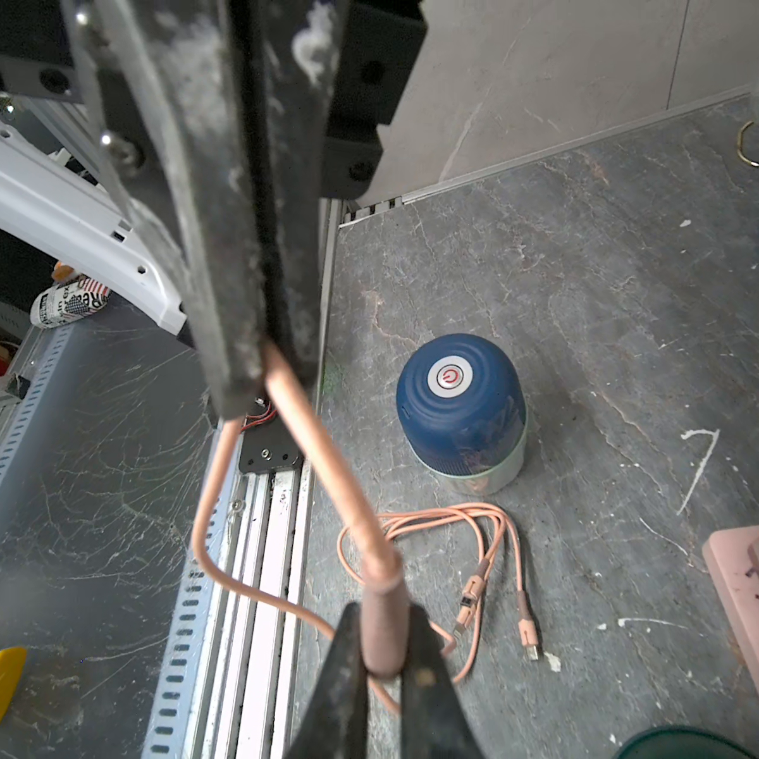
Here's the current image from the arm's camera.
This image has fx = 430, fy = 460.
which way in the cam pic up or down so the jaws face the plug seen at (384, 592)
Up

